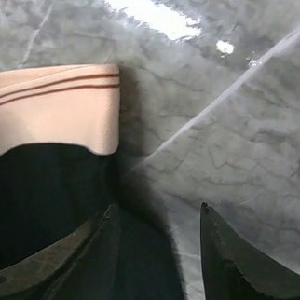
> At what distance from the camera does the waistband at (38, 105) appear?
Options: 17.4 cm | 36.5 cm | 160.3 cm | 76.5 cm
17.4 cm
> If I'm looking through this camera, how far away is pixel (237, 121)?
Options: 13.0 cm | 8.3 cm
13.0 cm
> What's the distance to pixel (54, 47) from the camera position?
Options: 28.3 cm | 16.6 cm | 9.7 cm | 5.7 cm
16.6 cm
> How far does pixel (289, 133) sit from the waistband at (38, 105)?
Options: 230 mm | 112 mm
112 mm
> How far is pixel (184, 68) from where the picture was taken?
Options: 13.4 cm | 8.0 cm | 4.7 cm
13.4 cm
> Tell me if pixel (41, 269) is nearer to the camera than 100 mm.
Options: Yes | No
Yes
